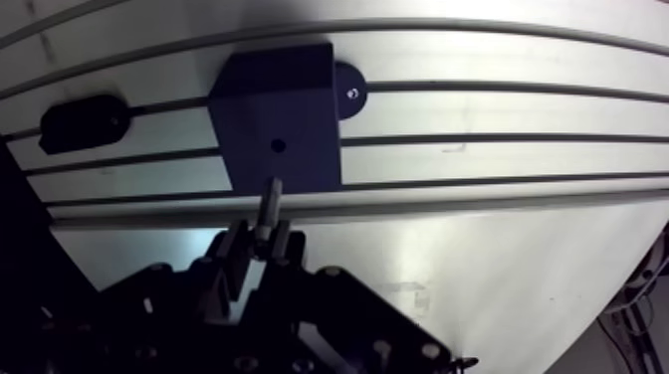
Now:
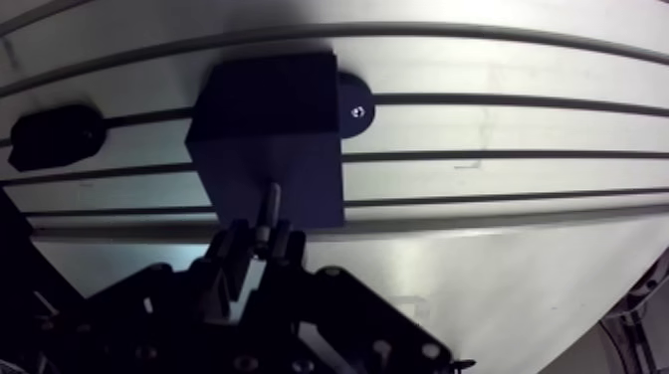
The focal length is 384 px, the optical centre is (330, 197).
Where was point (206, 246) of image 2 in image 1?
[217, 230]
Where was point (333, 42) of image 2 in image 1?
[330, 36]
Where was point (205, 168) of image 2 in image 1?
[222, 136]
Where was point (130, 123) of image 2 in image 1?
[153, 112]
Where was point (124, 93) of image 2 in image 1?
[149, 84]
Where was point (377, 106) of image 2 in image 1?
[370, 93]
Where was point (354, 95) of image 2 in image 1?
[349, 82]
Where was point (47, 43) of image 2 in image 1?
[81, 38]
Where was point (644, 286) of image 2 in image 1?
[640, 277]
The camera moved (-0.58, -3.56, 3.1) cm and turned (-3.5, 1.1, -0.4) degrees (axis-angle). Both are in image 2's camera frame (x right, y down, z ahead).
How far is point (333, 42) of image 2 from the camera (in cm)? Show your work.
Same point in image 1: (330, 36)
Lens distortion: too large to triangulate
Depth ≈ 21.2 cm
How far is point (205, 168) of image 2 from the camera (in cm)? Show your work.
Same point in image 1: (222, 136)
Lens distortion: small
With the camera's turn undone = (222, 136) rotated by (3.5, -1.1, 0.4) degrees = (213, 110)
Disparity in y = 110 - 168 = -58 px
Pixels from centre = 110 - 197 = -87 px
Depth = (focal length · move down - pixels from centre · move ahead) / disparity = (384 · (-3.56) - (-87) · 3.1) / (-58) = (-1367.04 - (-269.7)) / (-58) = -1097.34 / (-58) = 18.9 cm
